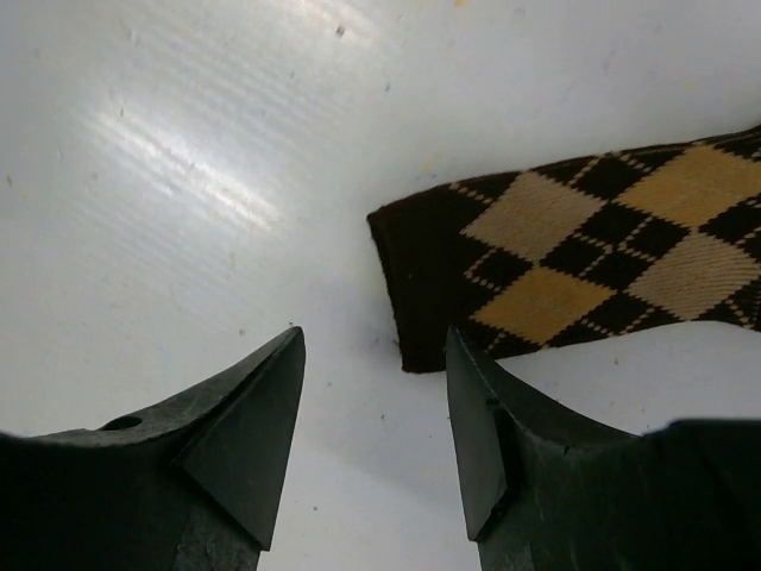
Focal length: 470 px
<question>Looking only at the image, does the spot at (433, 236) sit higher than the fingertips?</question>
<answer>Yes.</answer>
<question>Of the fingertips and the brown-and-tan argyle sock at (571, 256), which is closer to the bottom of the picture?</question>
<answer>The fingertips are closer to the bottom edge than the brown-and-tan argyle sock at (571, 256).</answer>
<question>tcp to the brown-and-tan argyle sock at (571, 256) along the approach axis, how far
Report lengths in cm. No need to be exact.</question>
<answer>Depth-wise, along the approach, the brown-and-tan argyle sock at (571, 256) lies in front of the fingers by 4 cm.</answer>
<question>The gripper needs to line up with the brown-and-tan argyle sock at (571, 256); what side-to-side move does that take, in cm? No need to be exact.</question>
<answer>Seen from the wrist camera, the brown-and-tan argyle sock at (571, 256) is offset from the fingertips by 7 cm right.</answer>
